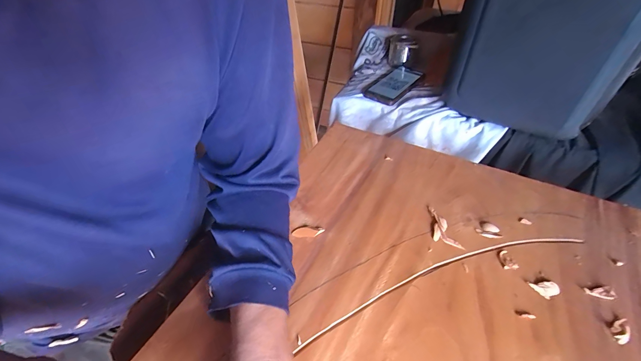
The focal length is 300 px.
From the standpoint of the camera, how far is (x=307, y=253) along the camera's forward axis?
380 millimetres

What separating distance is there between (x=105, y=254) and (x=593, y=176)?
743 millimetres

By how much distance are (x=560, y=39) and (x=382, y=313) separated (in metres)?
0.57

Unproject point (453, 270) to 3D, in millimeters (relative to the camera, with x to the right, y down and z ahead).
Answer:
(162, 109, 359)

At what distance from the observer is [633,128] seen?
1.734 feet

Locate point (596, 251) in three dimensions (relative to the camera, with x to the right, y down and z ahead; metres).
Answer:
(0.344, 0.088, 0.368)

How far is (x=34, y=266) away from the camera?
0.23 m

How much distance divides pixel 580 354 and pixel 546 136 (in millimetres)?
404

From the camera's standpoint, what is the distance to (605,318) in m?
0.31

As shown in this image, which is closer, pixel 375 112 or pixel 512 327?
pixel 512 327

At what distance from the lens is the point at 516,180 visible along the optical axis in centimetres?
45.8

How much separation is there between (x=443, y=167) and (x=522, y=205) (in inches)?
4.77

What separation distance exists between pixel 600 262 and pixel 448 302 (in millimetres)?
202

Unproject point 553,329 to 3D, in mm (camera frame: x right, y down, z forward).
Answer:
(242, 155, 308)

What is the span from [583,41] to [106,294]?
71.4cm

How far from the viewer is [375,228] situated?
1.340 feet

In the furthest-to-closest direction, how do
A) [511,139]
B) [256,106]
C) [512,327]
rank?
[511,139]
[512,327]
[256,106]

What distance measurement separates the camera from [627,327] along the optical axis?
0.30 meters

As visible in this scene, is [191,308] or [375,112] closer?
[191,308]

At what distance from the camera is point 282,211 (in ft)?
1.12

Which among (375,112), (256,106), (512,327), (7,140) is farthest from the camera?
(375,112)

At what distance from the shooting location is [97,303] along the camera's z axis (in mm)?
297

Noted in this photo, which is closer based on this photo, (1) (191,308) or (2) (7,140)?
(2) (7,140)
